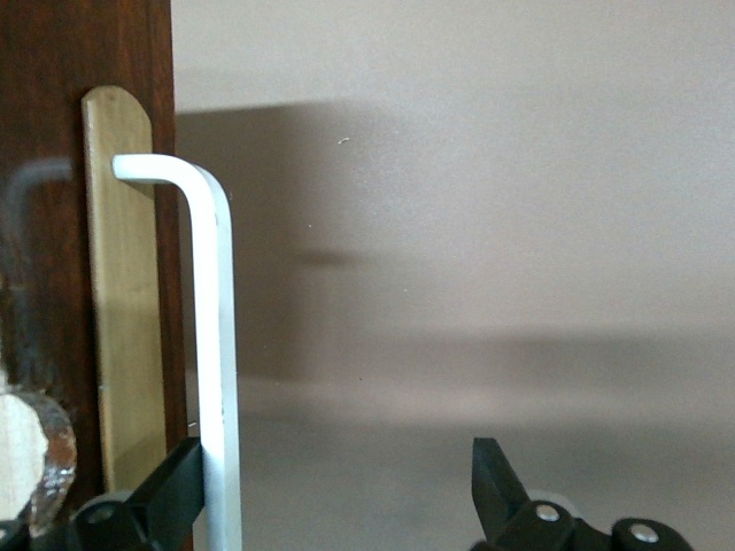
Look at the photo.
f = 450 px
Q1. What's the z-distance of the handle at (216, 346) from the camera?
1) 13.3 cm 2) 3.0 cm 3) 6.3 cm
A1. 1

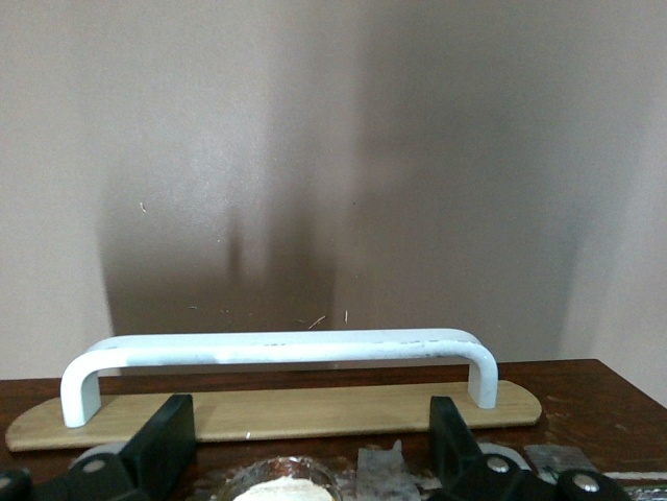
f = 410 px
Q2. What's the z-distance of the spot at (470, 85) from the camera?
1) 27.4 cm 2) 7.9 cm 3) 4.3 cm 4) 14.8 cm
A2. 1

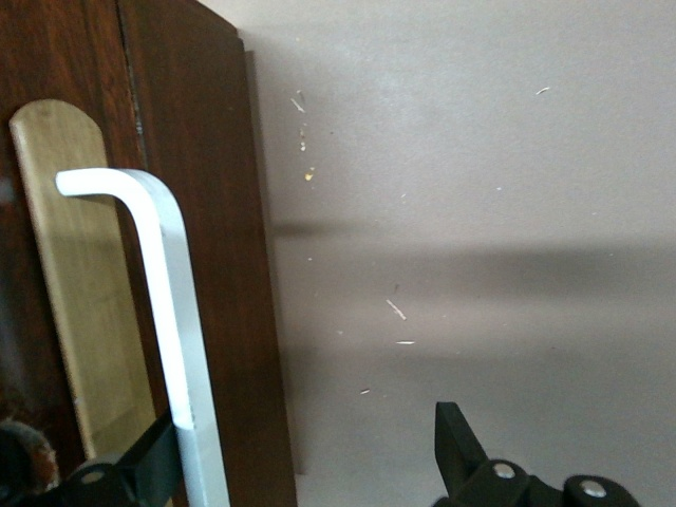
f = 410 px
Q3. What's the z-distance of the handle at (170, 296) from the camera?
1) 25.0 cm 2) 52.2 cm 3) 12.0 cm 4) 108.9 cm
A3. 3

